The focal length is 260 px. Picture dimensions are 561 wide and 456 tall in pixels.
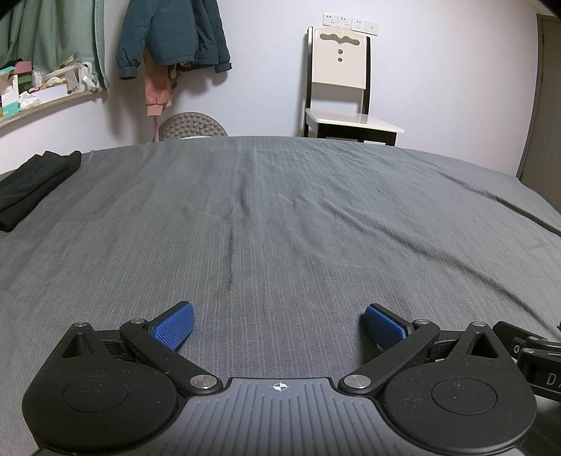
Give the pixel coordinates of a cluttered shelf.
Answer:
(45, 95)

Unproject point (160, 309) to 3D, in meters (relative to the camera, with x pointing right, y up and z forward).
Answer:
(-0.073, -0.040, 0.144)

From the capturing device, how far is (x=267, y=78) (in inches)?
49.34

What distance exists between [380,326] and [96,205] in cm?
29.6

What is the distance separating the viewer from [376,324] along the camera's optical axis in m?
0.125

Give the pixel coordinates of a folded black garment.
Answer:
(34, 183)

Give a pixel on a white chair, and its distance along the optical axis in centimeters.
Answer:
(340, 71), 118.2 centimeters

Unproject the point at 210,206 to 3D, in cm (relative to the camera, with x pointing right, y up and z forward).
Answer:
(-6.7, 3.6, 24.3)

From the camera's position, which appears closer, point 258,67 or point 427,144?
point 258,67

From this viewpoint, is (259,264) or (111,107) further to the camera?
(111,107)

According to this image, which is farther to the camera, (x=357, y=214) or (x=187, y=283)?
(x=357, y=214)

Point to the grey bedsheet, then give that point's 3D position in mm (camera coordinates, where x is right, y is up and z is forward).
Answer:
[298, 216], at (16, 24, 231)

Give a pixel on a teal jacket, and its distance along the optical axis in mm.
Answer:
[172, 35], 764 mm

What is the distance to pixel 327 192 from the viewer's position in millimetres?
271

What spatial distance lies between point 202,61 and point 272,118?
54.0cm

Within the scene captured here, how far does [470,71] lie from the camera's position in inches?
46.11

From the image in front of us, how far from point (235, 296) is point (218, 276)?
0.023m

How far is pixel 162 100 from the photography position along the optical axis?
101.0 cm

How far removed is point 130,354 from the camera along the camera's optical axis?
8.3 cm

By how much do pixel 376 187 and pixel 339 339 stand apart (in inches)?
8.38

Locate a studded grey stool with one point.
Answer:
(193, 126)

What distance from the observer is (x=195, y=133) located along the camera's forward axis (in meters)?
1.388

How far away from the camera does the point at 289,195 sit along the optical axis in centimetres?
26.3
